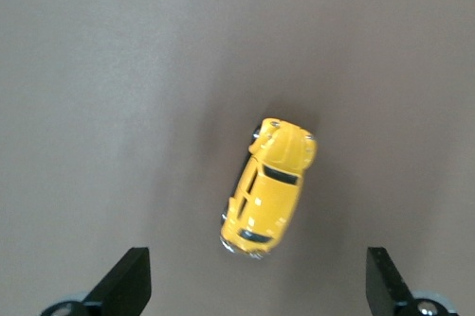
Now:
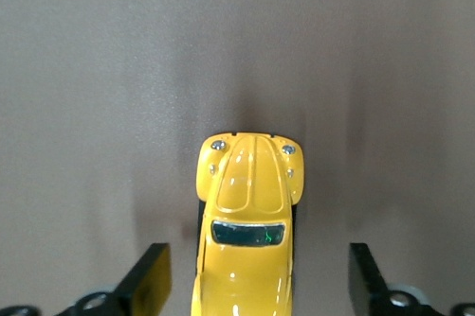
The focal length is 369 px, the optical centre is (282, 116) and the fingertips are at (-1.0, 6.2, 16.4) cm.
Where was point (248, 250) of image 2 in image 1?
[279, 183]
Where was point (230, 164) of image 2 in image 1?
[279, 136]
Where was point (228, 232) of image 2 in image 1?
[270, 171]
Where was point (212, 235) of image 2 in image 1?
[262, 170]
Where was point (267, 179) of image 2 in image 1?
[295, 150]
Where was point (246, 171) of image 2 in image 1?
[286, 143]
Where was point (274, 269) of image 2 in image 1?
[290, 196]
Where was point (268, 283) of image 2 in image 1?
[284, 204]
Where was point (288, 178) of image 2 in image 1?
[306, 153]
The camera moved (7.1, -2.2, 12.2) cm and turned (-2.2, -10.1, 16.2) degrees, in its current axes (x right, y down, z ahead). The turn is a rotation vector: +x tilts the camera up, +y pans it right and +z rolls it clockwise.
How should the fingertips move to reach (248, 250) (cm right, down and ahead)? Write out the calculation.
Match in image 1: (279, 183)
Lens distortion: small
With the camera's turn undone = (279, 183) rotated by (2.2, 10.1, -16.2) degrees = (361, 159)
Parallax in x = 361 - 248 = 113 px
Pixels from centre = 361 - 282 = 79 px
Depth = (focal length * move right - pixels from centre * move ahead) / parallax = (369 * 7.1 - 79 * 12.2) / 113 = (2619.9 - 963.8) / 113 = 1656.1 / 113 = 14.7 cm
Right of the camera = (x - centre x) * depth / focal length = (248 - 282) * 14.7 / 369 = -1.4 cm
Down from the camera = (y - centre y) * depth / focal length = (250 - 116) * 14.7 / 369 = 5.3 cm
Offset = (right, down, depth) - fingertips = (-1.4, 5.3, 14.7) - (-1.0, 6.2, 16.4) = (-0.4, -0.9, -1.7) cm
If I closed now, would that point be between the fingertips? maybe
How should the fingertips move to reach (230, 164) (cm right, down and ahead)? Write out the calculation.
Match in image 1: (279, 136)
Lens distortion: small
With the camera's turn undone = (279, 136) rotated by (2.2, 10.1, -16.2) degrees = (348, 113)
Parallax in x = 348 - 230 = 118 px
Pixels from centre = 348 - 282 = 66 px
Depth = (focal length * move right - pixels from centre * move ahead) / parallax = (369 * 7.1 - 66 * 12.2) / 118 = (2619.9 - 805.2) / 118 = 1814.7 / 118 = 15.4 cm
Right of the camera = (x - centre x) * depth / focal length = (230 - 282) * 15.4 / 369 = -2.2 cm
Down from the camera = (y - centre y) * depth / focal length = (164 - 116) * 15.4 / 369 = 2.0 cm
Offset = (right, down, depth) - fingertips = (-2.2, 2.0, 15.4) - (-1.0, 6.2, 16.4) = (-1.2, -4.2, -1.0) cm
If I closed now, would that point be between the fingertips? no
